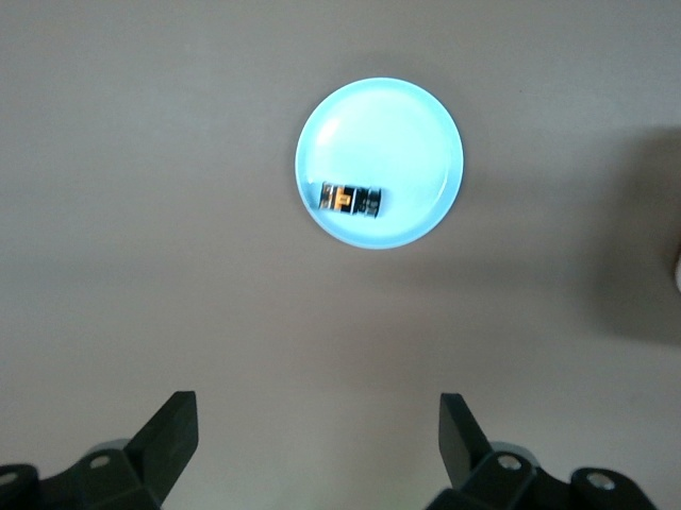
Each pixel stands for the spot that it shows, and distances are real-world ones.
**Estimate the distance that separates point 438,152 and point 583,320. Tell me briefly.**
Looks like 28.0cm.

**Is the separation between point 592,260 and the camera under 40cm?**
nope

**Point 438,152 — depth? Answer in a sentence.**
It's roughly 45.9cm from the lens.

**Say which is more distant from the camera: point 152,468 or point 512,137. Answer in a sentence.**
That's point 512,137.

**How far back from the lens is point 102,344? Answer in a sentence.**
It's 54.9cm away.

**Camera distance of point 583,320? Answer in a sentence.**
I'd estimate 51.2cm.

